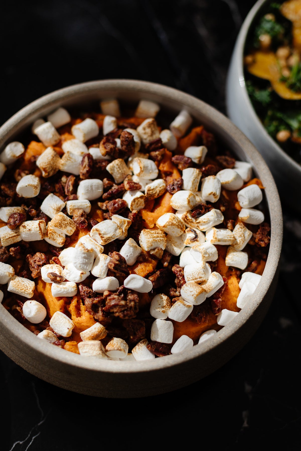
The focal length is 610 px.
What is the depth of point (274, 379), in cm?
35.9
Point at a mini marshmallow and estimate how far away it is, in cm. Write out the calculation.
Pixel: (105, 232)
Edge pixels: (89, 235), (122, 229)
Span in pixels = sqrt((122 - 89)^2 + (235 - 229)^2) = 34 px
True span ≈ 1.6 cm
Depth = focal length * true span / span in pixels = 610 * 1.6 / 34 = 28.7 cm
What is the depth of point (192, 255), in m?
0.305
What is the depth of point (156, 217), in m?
0.314
